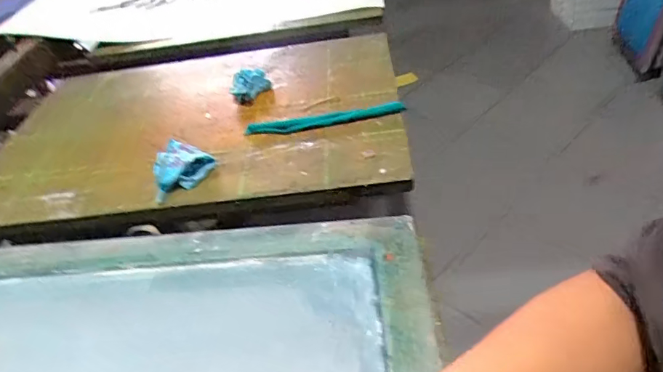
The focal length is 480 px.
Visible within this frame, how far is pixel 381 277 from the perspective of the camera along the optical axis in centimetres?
39.8

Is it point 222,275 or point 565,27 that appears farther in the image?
point 565,27

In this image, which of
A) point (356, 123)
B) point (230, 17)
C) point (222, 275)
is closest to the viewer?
point (222, 275)

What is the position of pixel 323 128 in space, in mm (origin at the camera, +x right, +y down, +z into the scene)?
(-11, -75, 624)

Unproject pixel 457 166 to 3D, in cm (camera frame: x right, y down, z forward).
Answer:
(14.7, -2.3, 56.0)

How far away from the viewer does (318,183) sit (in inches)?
21.59

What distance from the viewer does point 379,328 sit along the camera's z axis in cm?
36.4

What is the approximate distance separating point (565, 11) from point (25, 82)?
2.311 metres

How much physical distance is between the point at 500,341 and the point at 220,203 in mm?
356

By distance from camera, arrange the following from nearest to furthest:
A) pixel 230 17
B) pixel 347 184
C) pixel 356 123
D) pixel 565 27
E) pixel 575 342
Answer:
pixel 575 342
pixel 347 184
pixel 356 123
pixel 230 17
pixel 565 27

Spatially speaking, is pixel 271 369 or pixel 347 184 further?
pixel 347 184

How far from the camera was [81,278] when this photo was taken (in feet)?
1.407

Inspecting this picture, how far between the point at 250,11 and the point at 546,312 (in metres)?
1.099

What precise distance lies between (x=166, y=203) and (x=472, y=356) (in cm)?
39.5

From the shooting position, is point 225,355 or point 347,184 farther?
point 347,184

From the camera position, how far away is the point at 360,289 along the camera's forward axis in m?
0.390

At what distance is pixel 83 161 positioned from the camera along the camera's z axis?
0.679 m

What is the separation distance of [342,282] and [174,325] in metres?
0.138

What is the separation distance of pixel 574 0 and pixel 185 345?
244.7 cm

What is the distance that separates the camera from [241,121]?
2.233ft

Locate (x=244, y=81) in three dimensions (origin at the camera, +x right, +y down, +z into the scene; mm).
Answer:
(-129, -156, 719)

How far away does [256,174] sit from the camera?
22.81 inches

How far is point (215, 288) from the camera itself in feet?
1.325
